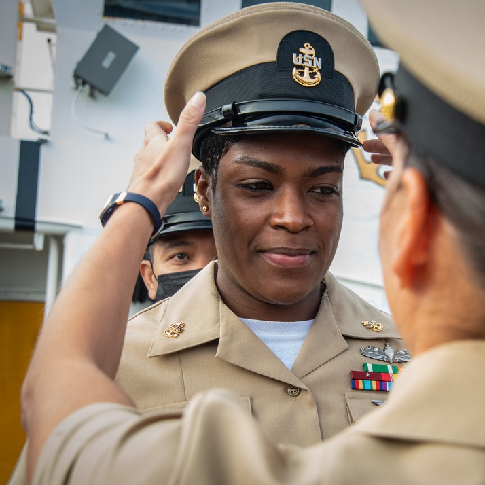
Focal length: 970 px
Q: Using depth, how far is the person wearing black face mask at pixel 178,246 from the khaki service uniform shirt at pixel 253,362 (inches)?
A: 28.7 in
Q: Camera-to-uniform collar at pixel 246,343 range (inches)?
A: 46.8 in
